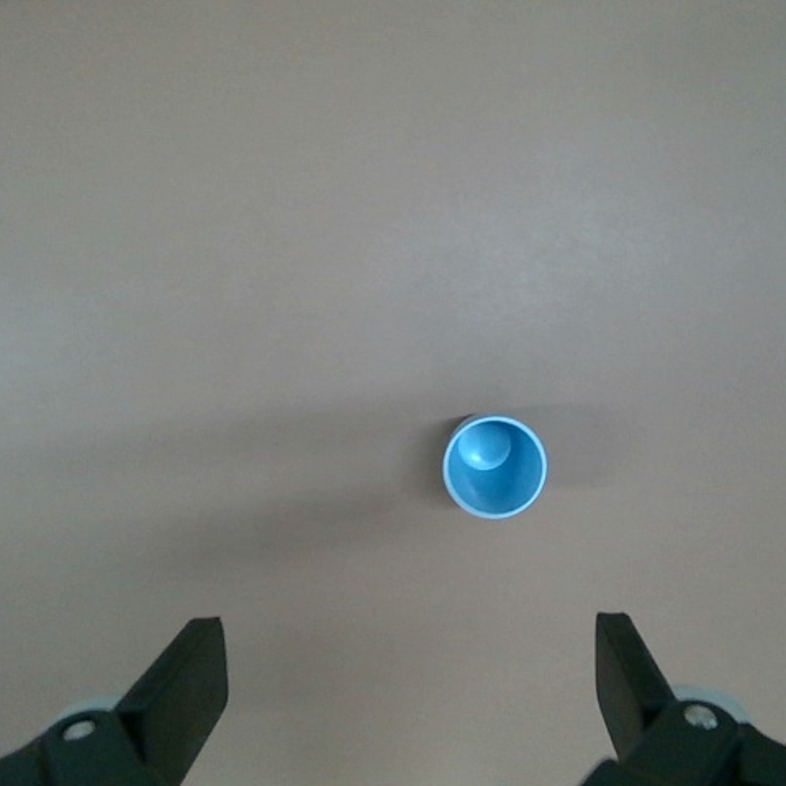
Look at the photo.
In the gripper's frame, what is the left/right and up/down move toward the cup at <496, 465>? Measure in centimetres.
It's 5.6 centimetres right and 5.4 centimetres down.
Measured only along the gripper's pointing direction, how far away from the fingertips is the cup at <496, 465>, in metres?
Looks like 0.421 metres.
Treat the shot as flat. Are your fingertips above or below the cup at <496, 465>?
The fingertips appear below the cup at <496, 465> in the shot.
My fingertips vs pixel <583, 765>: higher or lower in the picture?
The fingertips are higher in the picture.
